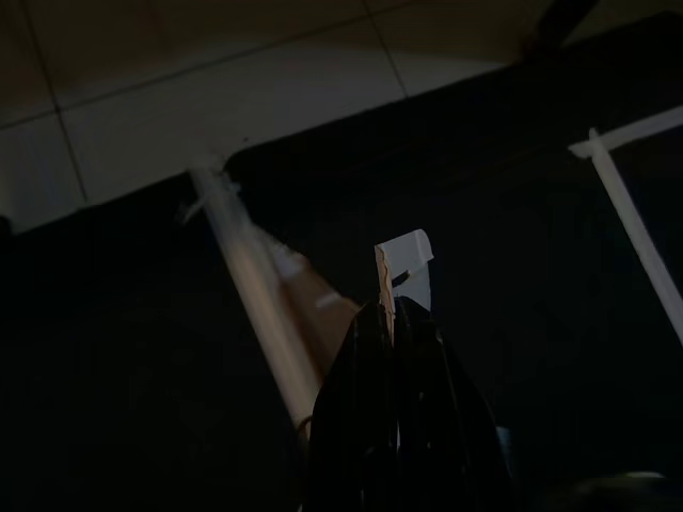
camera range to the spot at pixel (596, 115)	33.0 inches.
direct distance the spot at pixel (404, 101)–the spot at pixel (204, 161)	15.1 inches.
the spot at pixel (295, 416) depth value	26.7 inches.
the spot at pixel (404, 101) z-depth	32.0 inches.
